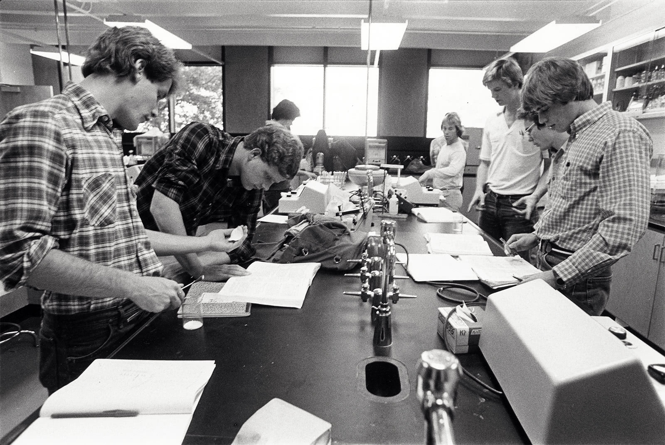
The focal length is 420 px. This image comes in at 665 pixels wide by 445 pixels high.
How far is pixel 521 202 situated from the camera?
2.81 metres

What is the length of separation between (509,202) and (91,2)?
250 inches

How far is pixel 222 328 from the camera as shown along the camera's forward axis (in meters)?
1.17

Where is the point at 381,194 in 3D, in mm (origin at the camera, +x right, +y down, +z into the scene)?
(421, -240, 3586)

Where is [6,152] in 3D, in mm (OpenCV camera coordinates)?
(-805, -173, 1037)

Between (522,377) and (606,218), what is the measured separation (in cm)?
99

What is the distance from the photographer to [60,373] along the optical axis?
4.27ft

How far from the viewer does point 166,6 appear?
631 centimetres

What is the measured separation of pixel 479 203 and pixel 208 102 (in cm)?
653

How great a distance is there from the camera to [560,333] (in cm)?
78

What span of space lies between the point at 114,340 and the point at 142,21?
14.9 ft

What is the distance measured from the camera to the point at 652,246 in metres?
3.02

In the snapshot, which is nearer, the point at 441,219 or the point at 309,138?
the point at 441,219

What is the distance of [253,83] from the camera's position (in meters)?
8.09

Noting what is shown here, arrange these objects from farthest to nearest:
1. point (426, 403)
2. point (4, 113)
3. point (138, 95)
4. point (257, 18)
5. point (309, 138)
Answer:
point (309, 138)
point (257, 18)
point (4, 113)
point (138, 95)
point (426, 403)

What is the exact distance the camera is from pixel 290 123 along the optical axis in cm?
450

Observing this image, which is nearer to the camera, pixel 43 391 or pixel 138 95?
pixel 138 95

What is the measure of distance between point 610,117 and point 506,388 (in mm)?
1232

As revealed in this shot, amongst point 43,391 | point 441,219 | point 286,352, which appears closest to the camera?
point 286,352

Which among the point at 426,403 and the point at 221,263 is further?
the point at 221,263

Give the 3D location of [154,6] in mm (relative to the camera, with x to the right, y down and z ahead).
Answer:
(-2689, -3254, 6336)

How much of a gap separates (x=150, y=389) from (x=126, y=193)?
733 mm

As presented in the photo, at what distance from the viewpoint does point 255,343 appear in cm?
109
